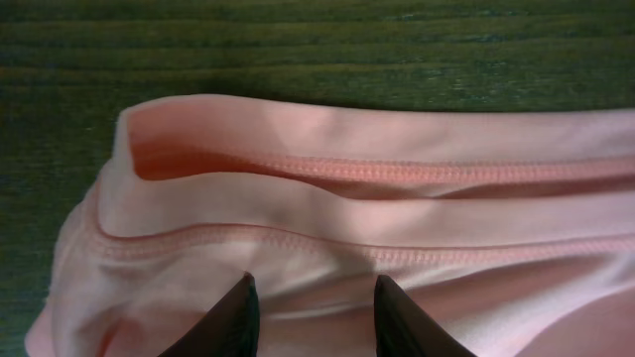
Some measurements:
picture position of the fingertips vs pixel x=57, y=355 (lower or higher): higher
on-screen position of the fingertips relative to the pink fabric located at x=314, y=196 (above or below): below
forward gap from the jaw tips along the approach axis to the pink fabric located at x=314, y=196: 0.010 metres
